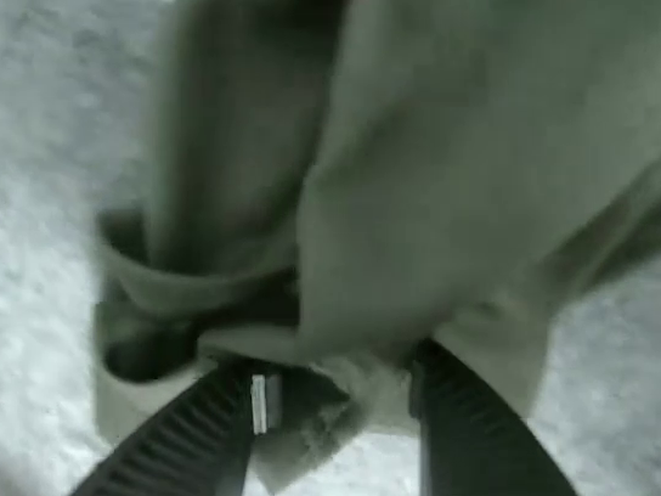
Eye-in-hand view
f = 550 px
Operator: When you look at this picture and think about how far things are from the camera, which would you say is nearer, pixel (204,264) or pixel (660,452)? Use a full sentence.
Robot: Of pixel (204,264) and pixel (660,452), nearest the camera position is pixel (204,264).
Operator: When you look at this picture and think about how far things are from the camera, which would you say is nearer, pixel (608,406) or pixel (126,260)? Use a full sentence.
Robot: Of pixel (608,406) and pixel (126,260), nearest the camera position is pixel (126,260).
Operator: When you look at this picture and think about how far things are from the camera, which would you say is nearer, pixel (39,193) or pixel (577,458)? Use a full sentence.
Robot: Of pixel (39,193) and pixel (577,458), nearest the camera position is pixel (39,193).
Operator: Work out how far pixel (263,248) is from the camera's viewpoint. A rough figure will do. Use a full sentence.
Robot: The z-distance from the camera to pixel (263,248) is 5 inches.
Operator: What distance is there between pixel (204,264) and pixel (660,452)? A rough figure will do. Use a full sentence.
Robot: A string stretched from pixel (204,264) to pixel (660,452) would measure 6 inches.
